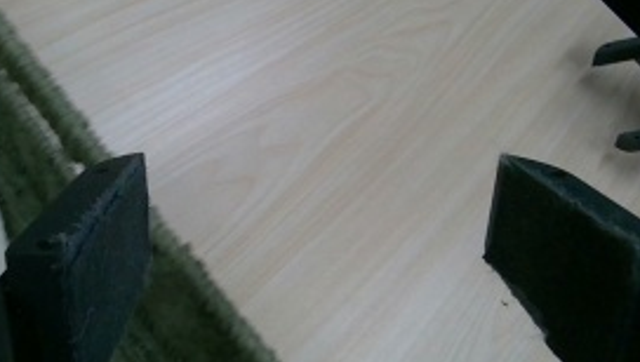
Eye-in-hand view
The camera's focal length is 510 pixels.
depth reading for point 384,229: 0.322 meters
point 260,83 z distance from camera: 0.324 meters
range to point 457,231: 0.346 meters
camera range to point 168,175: 0.275 meters
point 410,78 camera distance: 0.386 meters
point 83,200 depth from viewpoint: 0.075 meters
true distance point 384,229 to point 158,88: 0.161 meters
